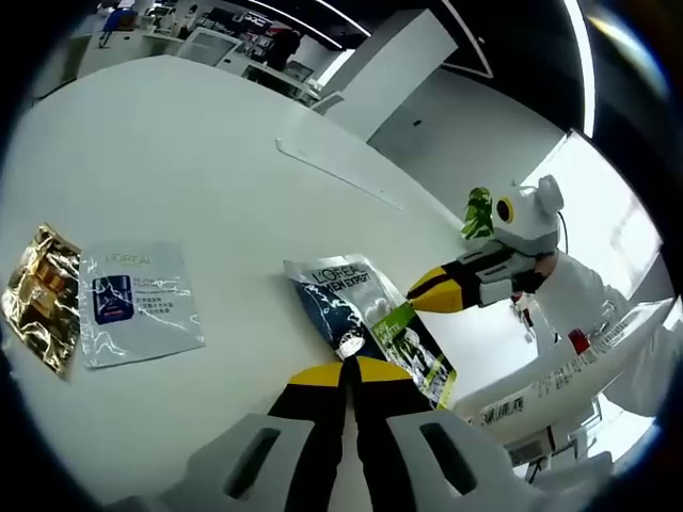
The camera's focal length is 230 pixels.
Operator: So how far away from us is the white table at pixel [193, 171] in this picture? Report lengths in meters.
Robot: 0.15 metres.
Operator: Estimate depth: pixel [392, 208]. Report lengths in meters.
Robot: 0.42 metres.
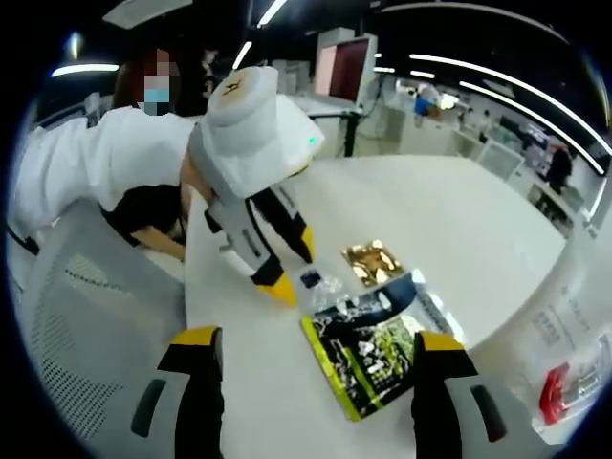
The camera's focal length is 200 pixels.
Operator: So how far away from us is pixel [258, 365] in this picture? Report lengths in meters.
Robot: 0.16 metres.
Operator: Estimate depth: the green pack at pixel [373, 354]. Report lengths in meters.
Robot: 0.17 metres.
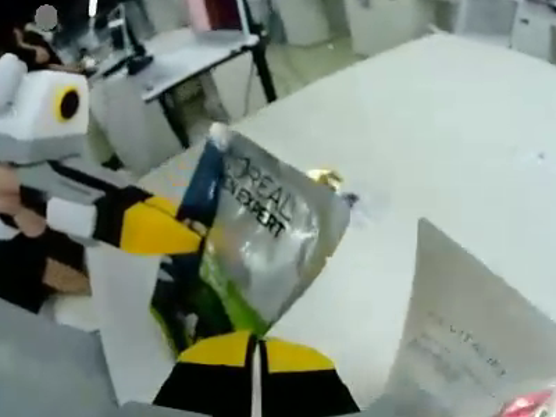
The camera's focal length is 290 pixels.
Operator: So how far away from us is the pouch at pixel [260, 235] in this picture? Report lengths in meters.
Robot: 0.13 metres.
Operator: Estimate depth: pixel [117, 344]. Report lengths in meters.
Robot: 0.26 metres.
